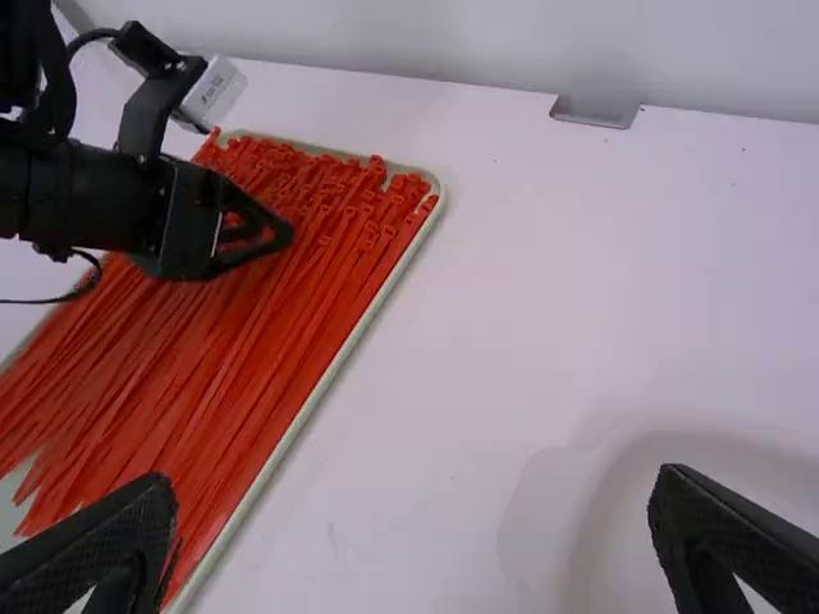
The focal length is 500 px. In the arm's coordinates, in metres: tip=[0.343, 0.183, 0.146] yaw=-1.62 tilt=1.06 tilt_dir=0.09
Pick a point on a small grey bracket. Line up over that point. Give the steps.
Small grey bracket: at (593, 111)
Where the gripper would land: (505, 588)
Gap right in the picture ~ 0.105 m
Gap up in the picture ~ 0.339 m
Picture right, in the arm's axes = (cos(yaw), sin(yaw)) = (cos(-1.62), sin(-1.62)) = (-0.049, -0.999)
Picture up, in the arm's axes = (-sin(yaw), cos(yaw)) = (0.999, -0.049)
Move = gap right * picture right + gap up * picture up = 0.105 * (-0.049, -0.999) + 0.339 * (0.999, -0.049) = (0.334, -0.122) m
Target = tip + move = (0.343, 0.183) + (0.334, -0.122) = (0.677, 0.061) m
Length of the move = sqrt(0.334**2 + (-0.122)**2) = 0.356 m
Lined up before the move (within 0.02 m)? 0.356 >= 0.02, so no
